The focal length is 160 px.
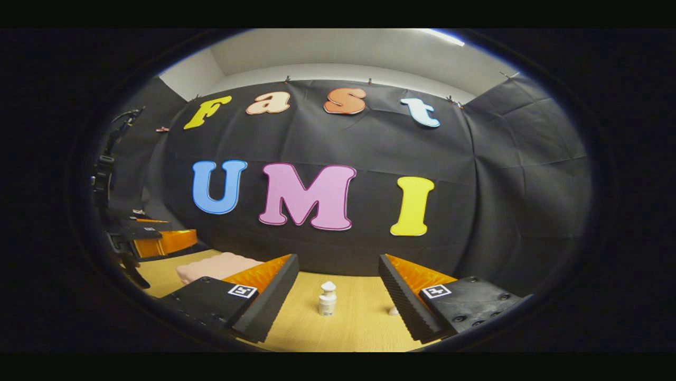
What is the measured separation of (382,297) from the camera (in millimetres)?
491

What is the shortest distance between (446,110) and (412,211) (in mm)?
714

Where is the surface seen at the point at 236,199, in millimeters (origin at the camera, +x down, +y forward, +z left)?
(-17, 598, 451)

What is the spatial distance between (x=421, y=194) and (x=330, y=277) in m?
0.57

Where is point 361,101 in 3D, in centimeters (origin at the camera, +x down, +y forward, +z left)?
(-52.6, 57.9, -10.6)

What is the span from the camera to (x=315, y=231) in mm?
592

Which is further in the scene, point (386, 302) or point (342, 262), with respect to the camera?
point (342, 262)

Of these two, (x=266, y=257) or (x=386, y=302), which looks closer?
(x=386, y=302)

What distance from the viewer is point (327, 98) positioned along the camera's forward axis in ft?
1.91

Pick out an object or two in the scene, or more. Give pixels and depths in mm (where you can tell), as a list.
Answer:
- small white skin care bottle (327,298): 327 mm
- suitcase (217,265)
- table (348,328)

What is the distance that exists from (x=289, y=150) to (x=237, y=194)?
1.045ft

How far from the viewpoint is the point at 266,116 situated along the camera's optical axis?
0.58 metres

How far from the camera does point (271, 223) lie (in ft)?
1.93

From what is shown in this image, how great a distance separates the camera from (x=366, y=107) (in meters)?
0.57

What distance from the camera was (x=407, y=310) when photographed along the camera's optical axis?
2.51 inches

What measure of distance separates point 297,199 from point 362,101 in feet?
1.90

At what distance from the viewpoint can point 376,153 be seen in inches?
22.79
